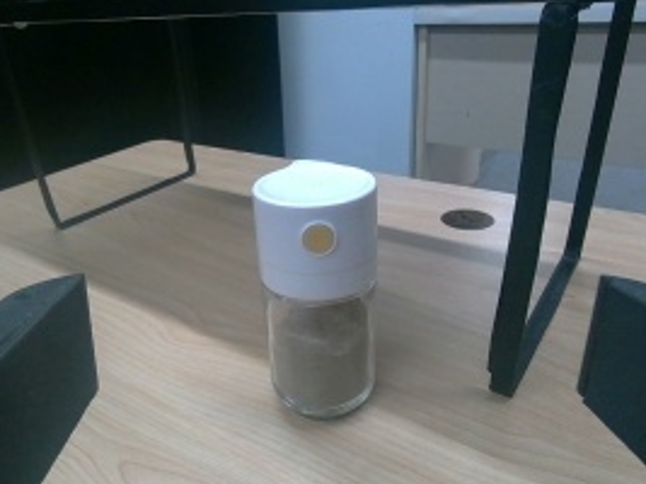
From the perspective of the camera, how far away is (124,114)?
4.110 ft

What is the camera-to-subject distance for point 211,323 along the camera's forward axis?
0.440 metres

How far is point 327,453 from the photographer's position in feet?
0.994

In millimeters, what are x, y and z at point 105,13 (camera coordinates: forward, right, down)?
(410, -173, -181)

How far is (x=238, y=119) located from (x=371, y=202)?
5.095 ft

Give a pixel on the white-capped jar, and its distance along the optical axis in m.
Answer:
[318,296], 0.287 m

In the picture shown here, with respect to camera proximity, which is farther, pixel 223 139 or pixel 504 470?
pixel 223 139

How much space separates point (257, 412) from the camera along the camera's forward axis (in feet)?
1.107

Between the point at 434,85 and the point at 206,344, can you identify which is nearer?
the point at 206,344

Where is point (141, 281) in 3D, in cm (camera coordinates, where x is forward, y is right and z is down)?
(51.6, -18.2, 4.0)

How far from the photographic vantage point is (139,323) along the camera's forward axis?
17.55 inches

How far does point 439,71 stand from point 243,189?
122.3 centimetres

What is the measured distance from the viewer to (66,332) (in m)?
0.085

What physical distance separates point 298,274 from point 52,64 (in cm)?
105.6

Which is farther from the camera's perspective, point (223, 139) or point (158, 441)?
point (223, 139)

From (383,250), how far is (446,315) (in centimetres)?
13.6

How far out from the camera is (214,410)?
341 millimetres

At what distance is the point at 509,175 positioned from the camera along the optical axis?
2.339 meters
